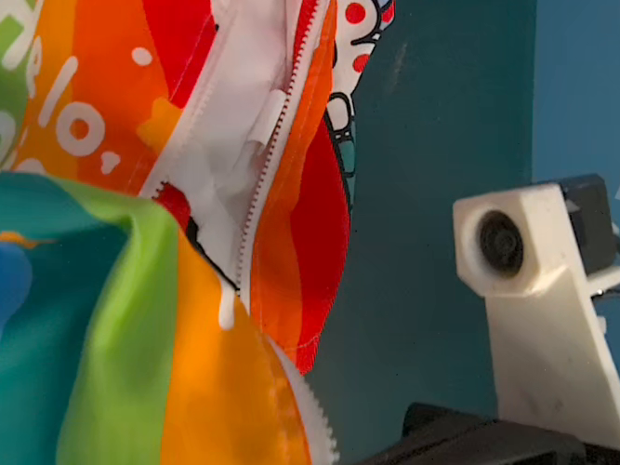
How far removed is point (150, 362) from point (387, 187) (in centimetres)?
29.5

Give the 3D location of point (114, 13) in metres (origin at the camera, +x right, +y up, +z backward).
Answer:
(-0.075, 0.079, -0.242)

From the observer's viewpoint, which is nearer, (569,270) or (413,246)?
(569,270)

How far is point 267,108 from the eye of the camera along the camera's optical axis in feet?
1.030

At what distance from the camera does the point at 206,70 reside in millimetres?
283

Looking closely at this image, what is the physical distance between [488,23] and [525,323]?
405 mm

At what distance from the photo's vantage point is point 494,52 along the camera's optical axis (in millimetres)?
558

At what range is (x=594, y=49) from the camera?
0.619m

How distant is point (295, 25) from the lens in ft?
1.044

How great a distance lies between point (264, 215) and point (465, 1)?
0.292 meters

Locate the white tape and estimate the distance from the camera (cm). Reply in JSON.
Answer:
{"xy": [272, 116], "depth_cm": 31.4}

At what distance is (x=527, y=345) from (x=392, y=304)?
0.245 meters

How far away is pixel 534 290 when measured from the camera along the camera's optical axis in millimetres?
197

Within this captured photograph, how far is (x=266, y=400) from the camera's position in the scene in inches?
6.58

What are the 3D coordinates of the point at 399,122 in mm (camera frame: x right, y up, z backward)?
(65, 73, -441)

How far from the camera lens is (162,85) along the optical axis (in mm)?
265

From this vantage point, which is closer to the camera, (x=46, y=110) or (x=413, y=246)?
(x=46, y=110)
